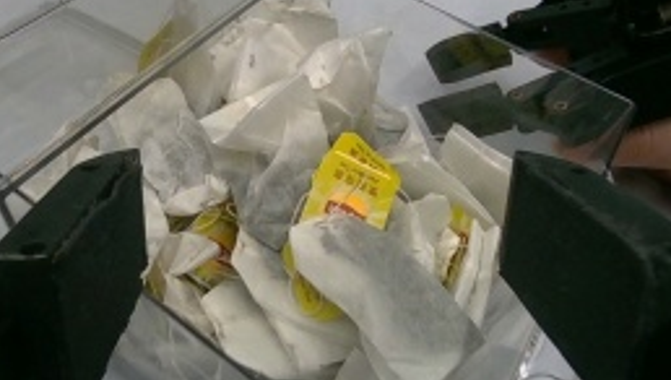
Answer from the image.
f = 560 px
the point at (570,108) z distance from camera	198 mm
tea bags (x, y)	(331,222)
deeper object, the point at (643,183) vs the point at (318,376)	The point at (643,183)
